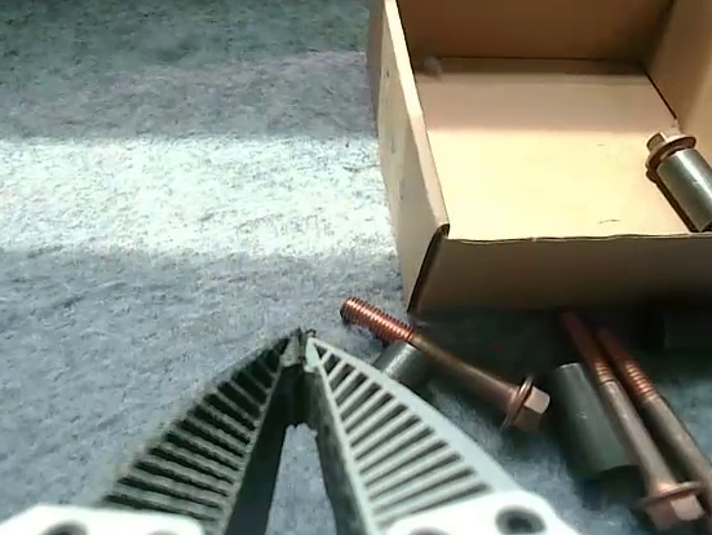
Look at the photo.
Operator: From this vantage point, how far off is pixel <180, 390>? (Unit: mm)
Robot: 192 mm
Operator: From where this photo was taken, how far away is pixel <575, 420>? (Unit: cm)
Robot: 18.5 cm
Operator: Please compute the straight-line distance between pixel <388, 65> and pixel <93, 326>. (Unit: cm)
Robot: 14.8 cm
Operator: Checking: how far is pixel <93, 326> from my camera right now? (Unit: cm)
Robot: 20.3 cm
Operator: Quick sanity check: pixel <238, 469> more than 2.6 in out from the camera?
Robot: yes
